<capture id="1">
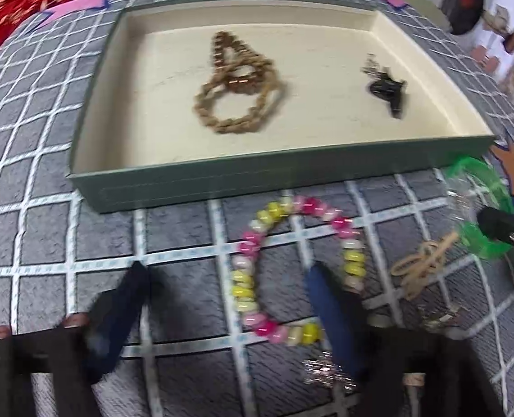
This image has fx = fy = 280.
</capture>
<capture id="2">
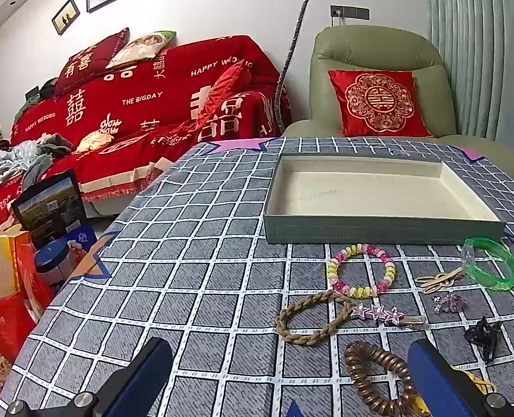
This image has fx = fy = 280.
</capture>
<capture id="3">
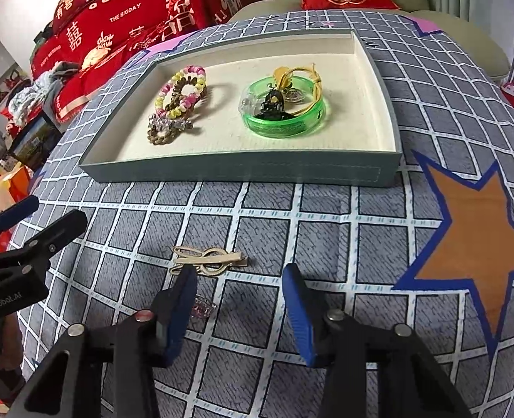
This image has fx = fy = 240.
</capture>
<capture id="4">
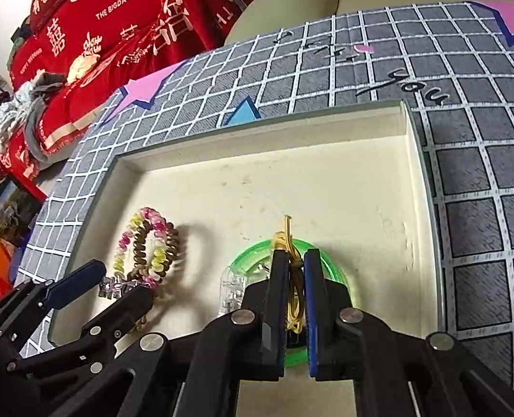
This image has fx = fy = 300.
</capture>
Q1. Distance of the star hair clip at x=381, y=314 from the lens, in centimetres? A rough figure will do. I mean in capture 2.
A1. It's about 19cm away.

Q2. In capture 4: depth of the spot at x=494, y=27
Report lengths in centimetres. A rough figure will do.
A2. Maybe 21cm.

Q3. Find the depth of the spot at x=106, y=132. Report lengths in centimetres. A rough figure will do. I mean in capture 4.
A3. That's 43cm.

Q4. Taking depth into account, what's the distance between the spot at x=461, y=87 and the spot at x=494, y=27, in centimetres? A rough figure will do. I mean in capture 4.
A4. ~15cm

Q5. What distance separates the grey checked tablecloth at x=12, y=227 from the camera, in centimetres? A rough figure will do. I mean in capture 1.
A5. It's 12cm away.

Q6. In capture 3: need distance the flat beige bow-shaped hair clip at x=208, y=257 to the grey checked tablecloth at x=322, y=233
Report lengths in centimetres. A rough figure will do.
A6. That's roughly 7cm.

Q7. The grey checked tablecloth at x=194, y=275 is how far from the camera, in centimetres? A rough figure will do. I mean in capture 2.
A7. The grey checked tablecloth at x=194, y=275 sits about 27cm away.

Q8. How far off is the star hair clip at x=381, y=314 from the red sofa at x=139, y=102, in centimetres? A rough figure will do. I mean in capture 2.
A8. Around 187cm.

